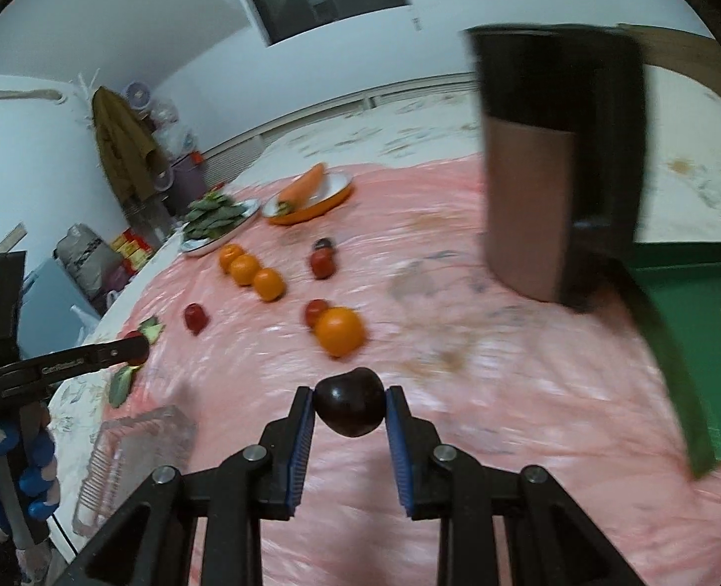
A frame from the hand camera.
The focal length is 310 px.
The depth at the dark plum at x=351, y=402 is eleven centimetres.
Of the point at x=211, y=547 and the point at x=394, y=183, the one nearer the lens is the point at x=211, y=547.
Of the point at x=219, y=323 and the point at x=528, y=405, the more remote from the camera is the point at x=219, y=323.
The camera sees the point at x=99, y=279 at a depth of one hundred fifteen centimetres.
As for the point at x=280, y=78 and the point at x=490, y=348, the farther away is the point at x=280, y=78.
The distance separating the point at x=99, y=279 and the point at x=280, y=78 is roughly one hundred sixty-one centimetres.
